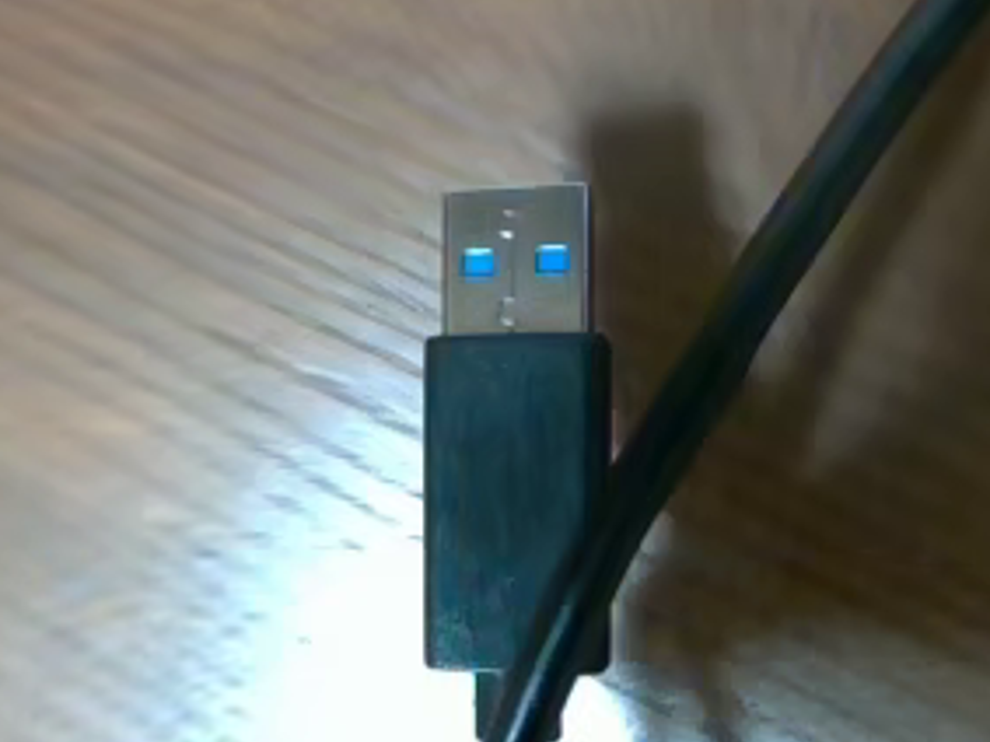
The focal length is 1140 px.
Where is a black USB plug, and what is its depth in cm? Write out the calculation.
Position in the image: (515, 355)
Endpoints: (515, 190), (515, 649)
Size in pixels = 649 - 190 = 459 px
Physical size ≈ 3.6 cm
Depth = focal length * physical size / size in pixels = 1140 * 3.6 / 459 = 8.9 cm
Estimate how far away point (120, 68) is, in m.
0.121
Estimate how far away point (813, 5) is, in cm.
9.8
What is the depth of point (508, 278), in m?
0.089
